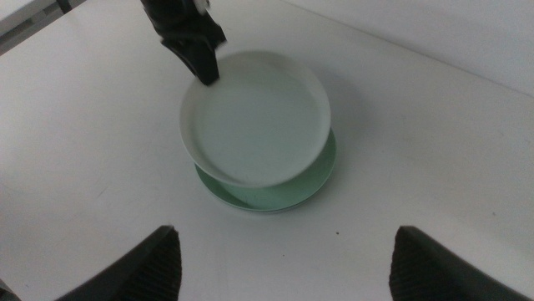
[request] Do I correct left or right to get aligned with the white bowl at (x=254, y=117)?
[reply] left
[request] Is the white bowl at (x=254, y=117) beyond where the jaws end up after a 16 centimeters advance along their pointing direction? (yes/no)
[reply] yes
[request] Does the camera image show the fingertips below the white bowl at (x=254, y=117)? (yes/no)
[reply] yes
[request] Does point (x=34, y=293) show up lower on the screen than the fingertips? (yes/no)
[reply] yes
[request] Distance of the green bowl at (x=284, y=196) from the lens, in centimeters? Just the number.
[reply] 46.4
